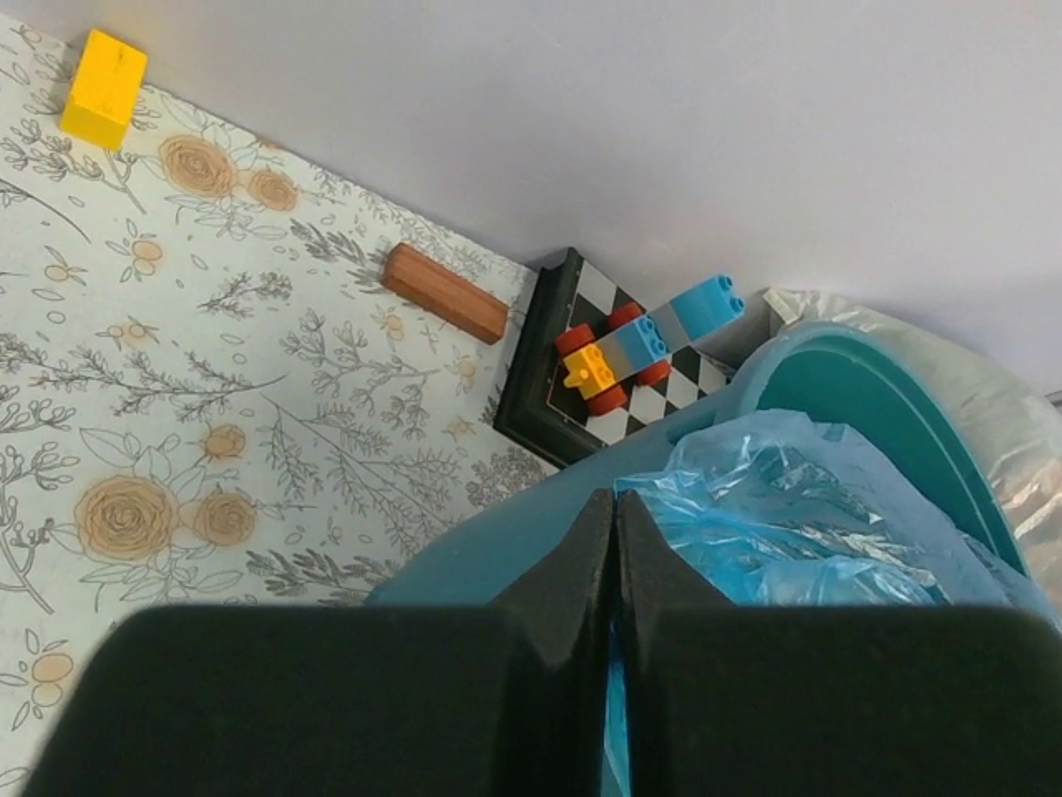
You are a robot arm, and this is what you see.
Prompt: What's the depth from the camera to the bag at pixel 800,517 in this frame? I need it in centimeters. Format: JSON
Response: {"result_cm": 17.7}

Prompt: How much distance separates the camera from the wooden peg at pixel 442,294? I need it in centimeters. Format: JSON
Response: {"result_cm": 47.7}

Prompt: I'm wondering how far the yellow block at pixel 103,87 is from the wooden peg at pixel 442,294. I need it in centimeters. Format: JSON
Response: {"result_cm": 20.4}

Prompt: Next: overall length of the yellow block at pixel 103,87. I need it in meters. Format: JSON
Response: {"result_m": 0.055}

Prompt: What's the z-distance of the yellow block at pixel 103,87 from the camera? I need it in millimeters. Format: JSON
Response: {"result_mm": 353}

